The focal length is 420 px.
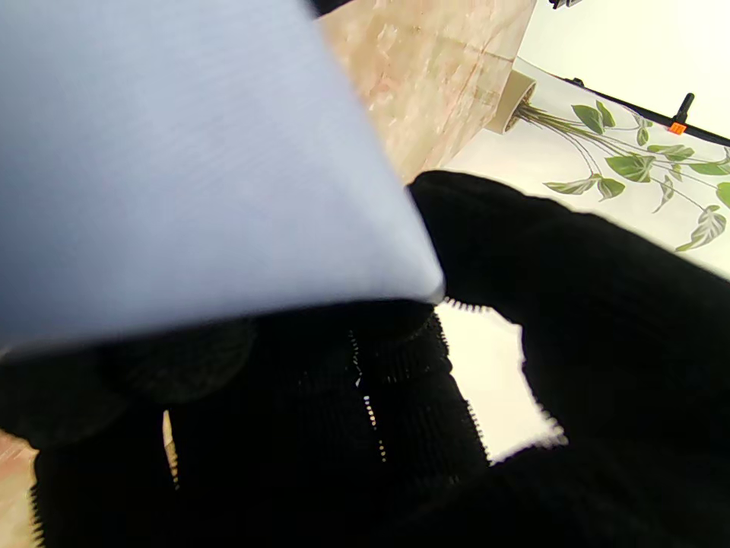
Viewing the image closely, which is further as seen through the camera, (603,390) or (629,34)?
(629,34)

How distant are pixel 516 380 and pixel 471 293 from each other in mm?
436

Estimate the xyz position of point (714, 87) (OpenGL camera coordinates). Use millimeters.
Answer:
(685, 367, -877)

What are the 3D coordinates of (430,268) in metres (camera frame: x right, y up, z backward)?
(0.012, 0.001, -0.079)

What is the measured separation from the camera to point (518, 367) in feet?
1.593

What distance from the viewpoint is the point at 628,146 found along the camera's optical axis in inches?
31.23

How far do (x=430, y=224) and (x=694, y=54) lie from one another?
42.98 inches

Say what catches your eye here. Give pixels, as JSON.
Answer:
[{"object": "shirt", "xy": [100, 168]}]

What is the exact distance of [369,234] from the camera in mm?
71

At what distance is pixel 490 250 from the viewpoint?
0.246 ft

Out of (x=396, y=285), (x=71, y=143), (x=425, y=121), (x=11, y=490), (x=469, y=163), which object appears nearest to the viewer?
(x=71, y=143)

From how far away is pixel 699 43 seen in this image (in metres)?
0.858

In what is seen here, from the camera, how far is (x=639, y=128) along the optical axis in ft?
2.753

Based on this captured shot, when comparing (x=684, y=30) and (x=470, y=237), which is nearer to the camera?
(x=470, y=237)

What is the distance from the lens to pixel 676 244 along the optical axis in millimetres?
617

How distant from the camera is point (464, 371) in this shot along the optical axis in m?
0.475

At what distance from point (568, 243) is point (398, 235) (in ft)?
0.086
